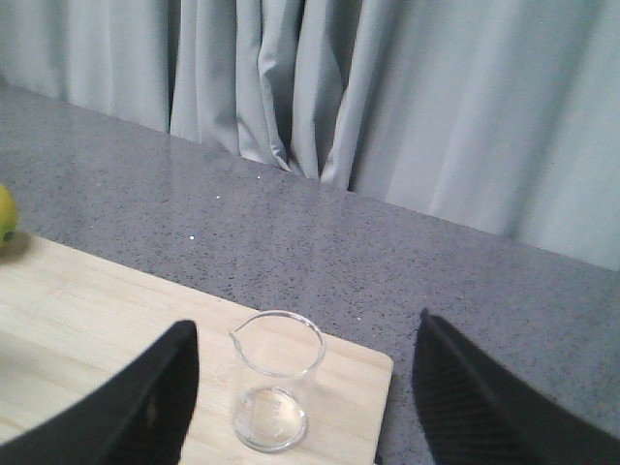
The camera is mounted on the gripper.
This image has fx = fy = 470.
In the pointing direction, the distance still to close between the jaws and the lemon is 237 mm.
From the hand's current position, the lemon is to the left.
